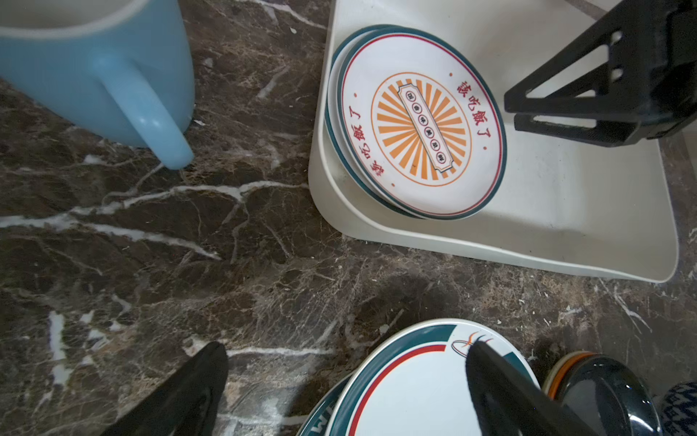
in-hand camera vertical offset from the tool axis to the lettered plate seen at (424, 137) ... 49mm up
the light-blue mug distance to camera ... 89mm
forward reach from the gripper tips to the lettered plate seen at (424, 137) ... 170mm
shift to point the gripper at the light-blue mug ... 89mm left / 96mm up
the lettered plate seen at (424, 137) L-R distance from jaws ... 76mm right
